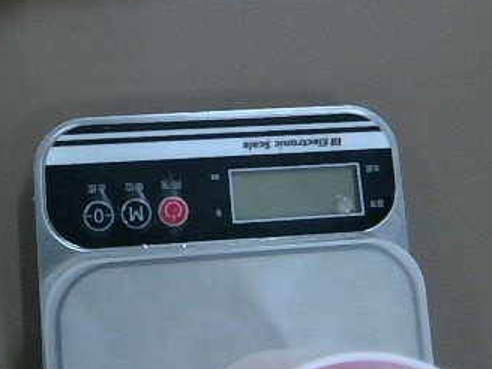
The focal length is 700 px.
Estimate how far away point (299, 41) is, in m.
0.31
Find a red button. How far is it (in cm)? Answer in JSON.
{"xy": [173, 207], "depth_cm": 26.9}
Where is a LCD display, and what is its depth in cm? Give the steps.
Location: (323, 191)
Edge pixels: (232, 196), (359, 189)
Size in pixels = √((359 - 232)² + (196 - 189)²) = 127 px
Real size ≈ 5.2 cm
Depth = focal length × real size / size in pixels = 700 × 5.2 / 127 = 28.7 cm
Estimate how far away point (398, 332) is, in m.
0.26
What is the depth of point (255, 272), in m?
0.26
